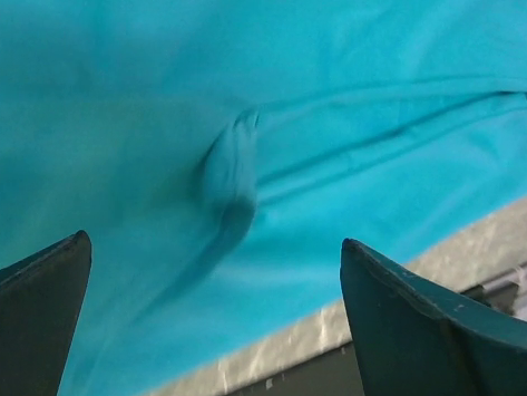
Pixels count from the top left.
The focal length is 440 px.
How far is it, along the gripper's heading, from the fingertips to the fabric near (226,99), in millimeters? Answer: approximately 91 mm
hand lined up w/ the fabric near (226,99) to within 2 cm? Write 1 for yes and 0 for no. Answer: 1
